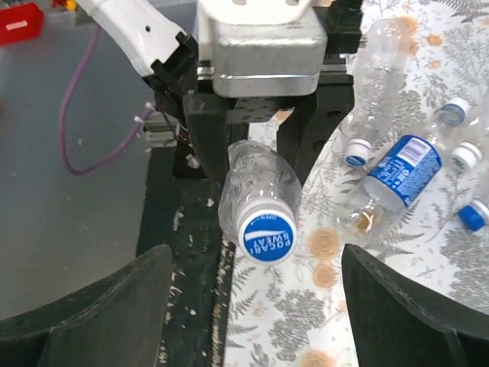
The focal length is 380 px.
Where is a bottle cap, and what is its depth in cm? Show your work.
Location: (359, 151)
Edge pixels: (358, 138), (358, 166)
Apparent size = 166 - 138 = 28 px
Actual size: about 3.5 cm
Distance = focal length * actual size / apparent size = 380 * 3.5 / 28 = 47.5 cm
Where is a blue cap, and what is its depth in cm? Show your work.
Location: (469, 213)
Edge pixels: (464, 206), (479, 229)
Apparent size = sqrt((479 - 464)^2 + (229 - 206)^2) = 27 px
Actual size: about 3.0 cm
Distance = focal length * actual size / apparent size = 380 * 3.0 / 27 = 42.2 cm
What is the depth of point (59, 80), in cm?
70.1
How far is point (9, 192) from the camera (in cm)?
62.5
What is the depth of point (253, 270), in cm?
48.7
